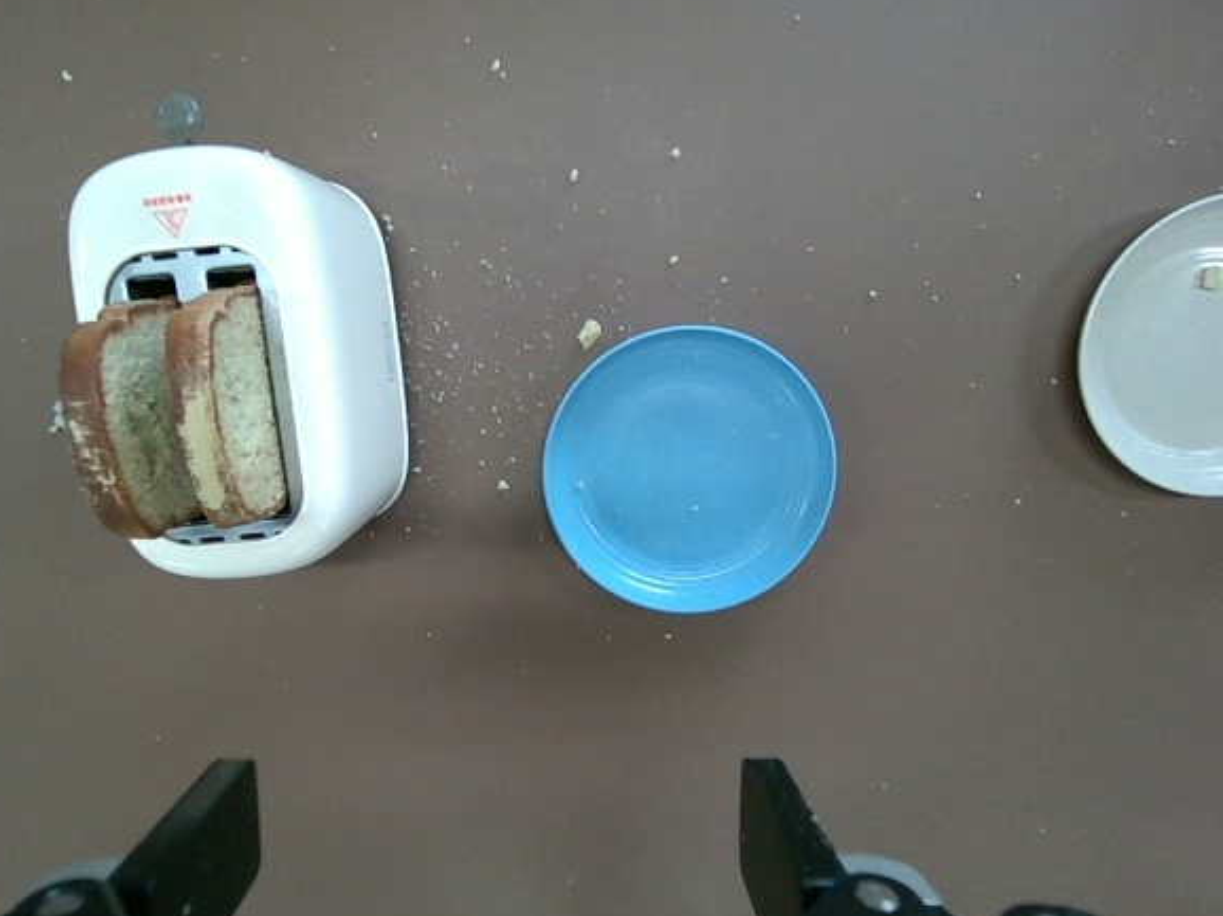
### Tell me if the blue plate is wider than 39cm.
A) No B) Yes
A

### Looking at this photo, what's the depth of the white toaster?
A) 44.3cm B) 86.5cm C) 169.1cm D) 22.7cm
A

